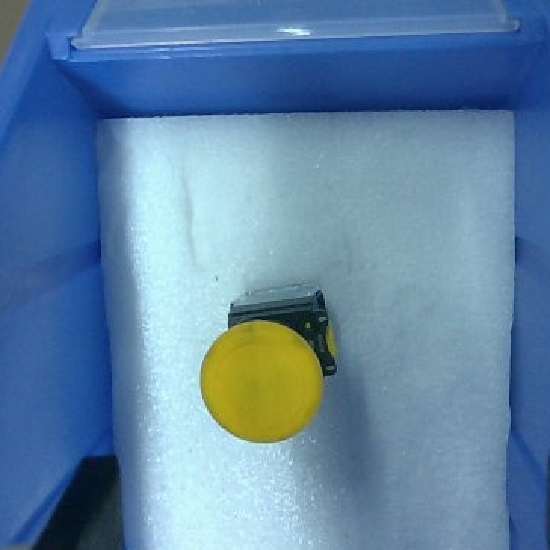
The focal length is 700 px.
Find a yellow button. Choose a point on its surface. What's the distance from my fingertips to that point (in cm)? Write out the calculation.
Where the fingertips would meet: pixel (328, 471), depth ≈ 16.0 cm
Yellow button: pixel (262, 380), depth ≈ 21.4 cm
Forward = object depth - fingertip depth = 21.4 - 16.0 = 5.4 cm
Right of the fingertips ≈ -1.6 cm
Down from the fingertips ≈ -0.9 cm
Straight-line distance = √(forward² + right² + down²) = √(5.4² + (-1.6)² + (-0.9)²) = 5.7 cm
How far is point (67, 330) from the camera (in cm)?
26.7
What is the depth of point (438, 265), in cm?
28.2
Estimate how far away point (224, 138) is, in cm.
28.7
